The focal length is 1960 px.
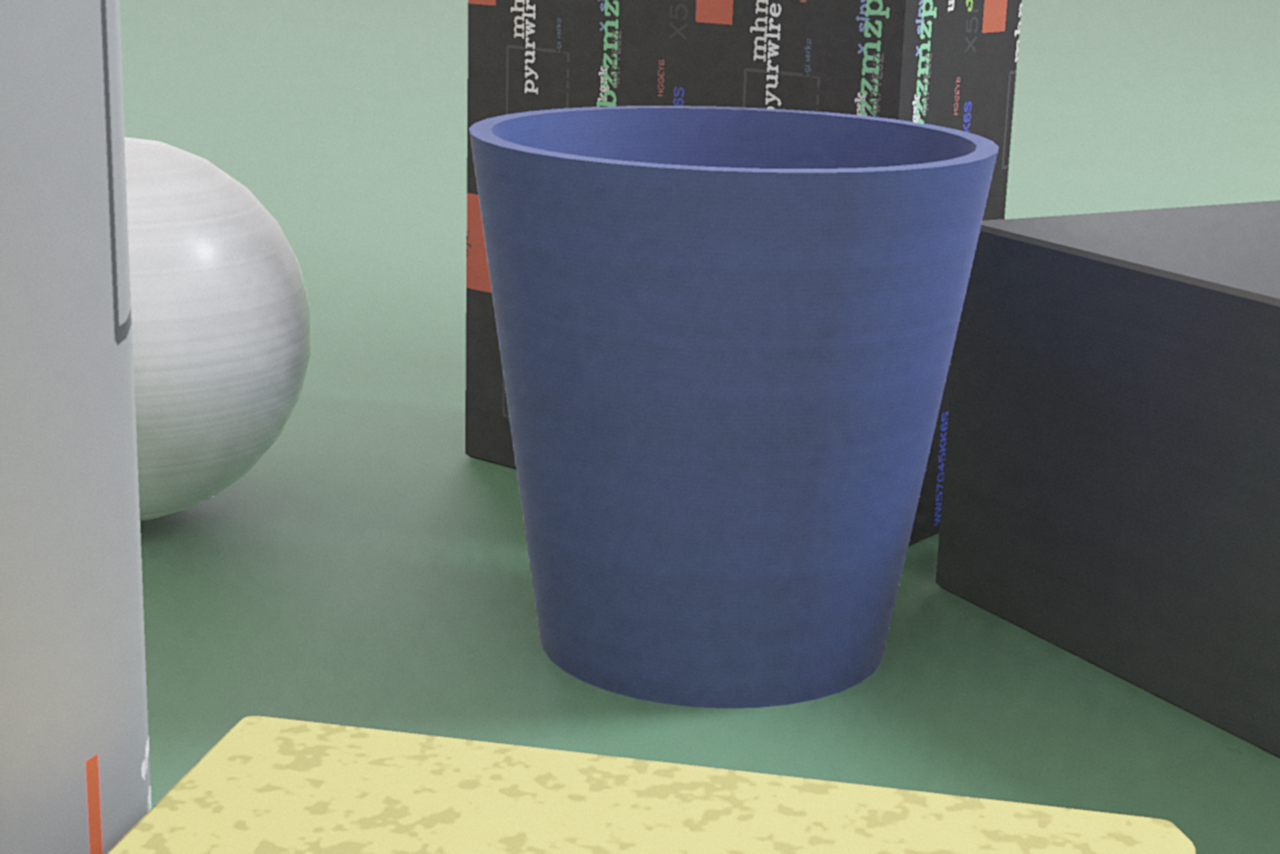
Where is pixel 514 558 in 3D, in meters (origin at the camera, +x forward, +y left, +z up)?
(0.334, 0.021, -0.022)

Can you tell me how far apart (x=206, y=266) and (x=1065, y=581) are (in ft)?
0.47

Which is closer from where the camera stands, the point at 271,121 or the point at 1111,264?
the point at 1111,264

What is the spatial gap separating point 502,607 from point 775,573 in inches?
2.36

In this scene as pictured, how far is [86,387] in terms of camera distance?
177 millimetres

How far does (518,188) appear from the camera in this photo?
0.26 meters

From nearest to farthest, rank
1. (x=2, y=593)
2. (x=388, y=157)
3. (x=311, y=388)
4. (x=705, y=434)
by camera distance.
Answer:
1. (x=2, y=593)
2. (x=705, y=434)
3. (x=311, y=388)
4. (x=388, y=157)

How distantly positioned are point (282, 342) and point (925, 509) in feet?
0.38

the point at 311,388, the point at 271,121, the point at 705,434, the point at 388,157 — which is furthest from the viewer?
the point at 271,121

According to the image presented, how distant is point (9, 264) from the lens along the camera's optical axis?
16.5cm

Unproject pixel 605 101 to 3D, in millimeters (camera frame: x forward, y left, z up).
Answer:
(352, 6, 58)

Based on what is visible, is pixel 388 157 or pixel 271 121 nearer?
pixel 388 157

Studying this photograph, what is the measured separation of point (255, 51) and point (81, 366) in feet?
3.78

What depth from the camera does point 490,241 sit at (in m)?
0.27

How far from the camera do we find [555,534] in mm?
277

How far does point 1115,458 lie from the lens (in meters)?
0.28

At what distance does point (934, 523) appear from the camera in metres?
0.35

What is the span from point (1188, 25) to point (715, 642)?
1727 millimetres

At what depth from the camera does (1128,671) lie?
0.29 meters

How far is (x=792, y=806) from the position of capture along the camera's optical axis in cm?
18.4

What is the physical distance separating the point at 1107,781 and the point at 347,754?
0.11 metres

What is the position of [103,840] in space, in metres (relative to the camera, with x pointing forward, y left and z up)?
(0.188, 0.051, -0.039)

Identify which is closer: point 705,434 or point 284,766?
point 284,766
